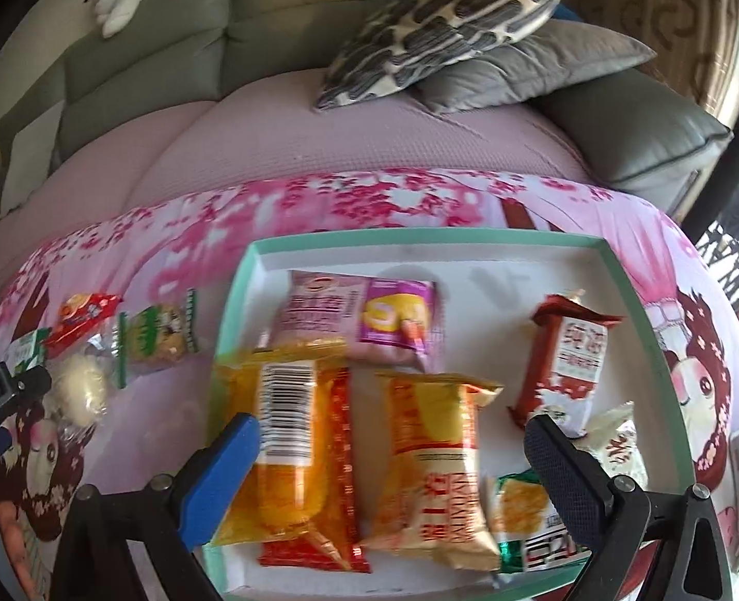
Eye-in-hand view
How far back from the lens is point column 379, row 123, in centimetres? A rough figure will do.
37 cm from the camera.
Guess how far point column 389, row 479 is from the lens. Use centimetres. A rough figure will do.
That's 13 cm.
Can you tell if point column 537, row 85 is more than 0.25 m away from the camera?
Yes.
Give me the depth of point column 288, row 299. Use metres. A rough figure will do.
Roughly 0.19 m.
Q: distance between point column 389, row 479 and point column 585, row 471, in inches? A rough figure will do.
I get 4 in.
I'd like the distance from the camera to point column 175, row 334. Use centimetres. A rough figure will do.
Maybe 19 cm.
